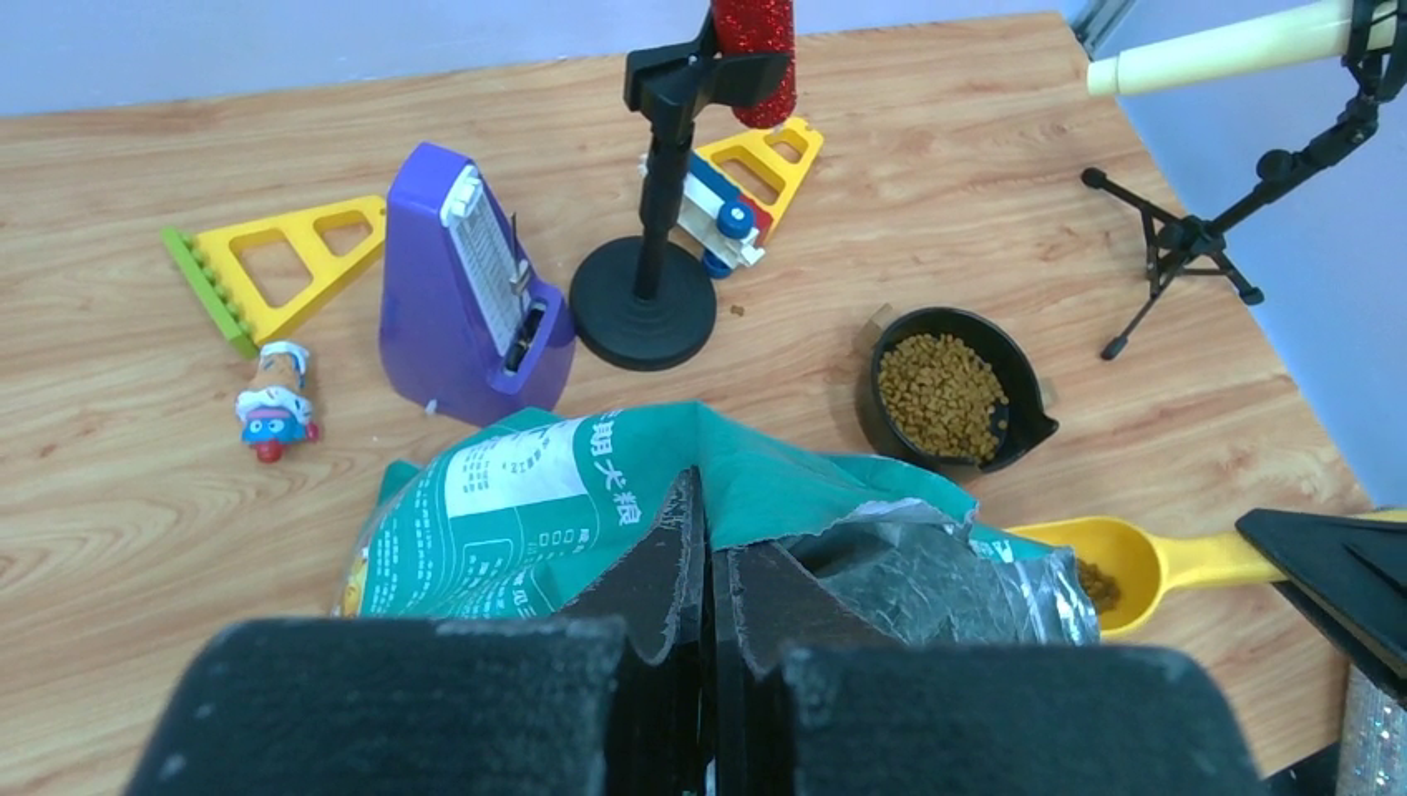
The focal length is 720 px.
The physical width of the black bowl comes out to 132 millimetres.
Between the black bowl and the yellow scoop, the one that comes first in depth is the yellow scoop.
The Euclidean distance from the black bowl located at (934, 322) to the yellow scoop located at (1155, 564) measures 244 millimetres.
